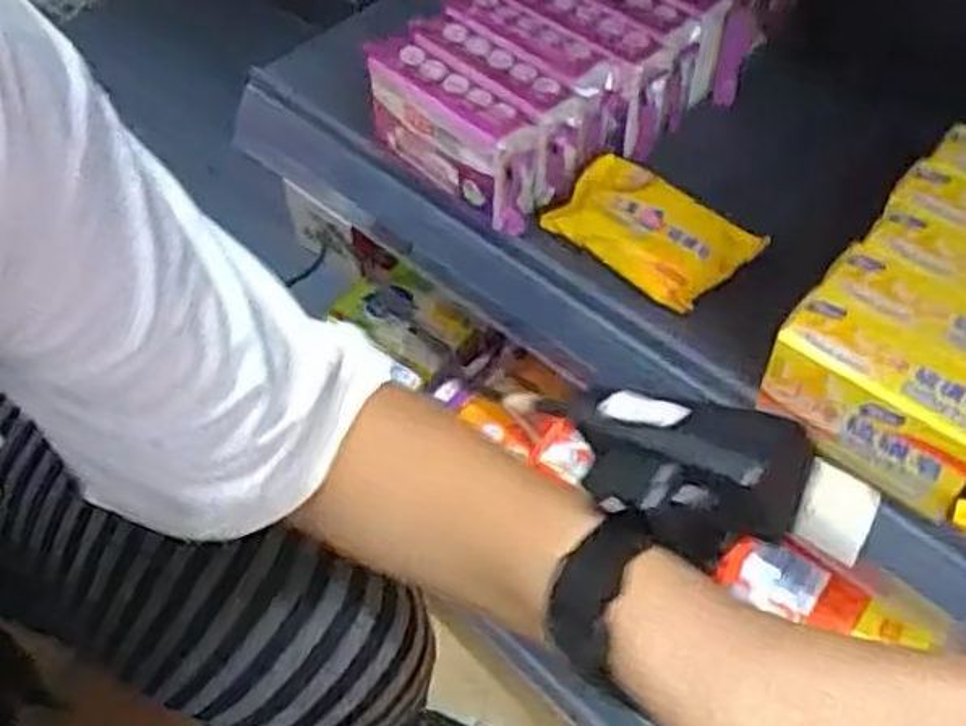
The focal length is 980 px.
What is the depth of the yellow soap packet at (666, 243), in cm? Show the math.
Edge pixels: (572, 187), (728, 279)
Real size ≈ 10.2 cm
Apparent size = √((728 − 572)² + (279 − 187)²) = 181 px
Depth = focal length × real size / apparent size = 980 × 10.2 / 181 = 55.2 cm
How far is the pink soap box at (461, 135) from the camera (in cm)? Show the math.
Edge pixels: (364, 49), (534, 175)
Real size ≈ 12.5 cm
Apparent size = √((534 − 364)² + (175 − 49)²) = 212 px
Depth = focal length × real size / apparent size = 980 × 12.5 / 212 = 57.8 cm
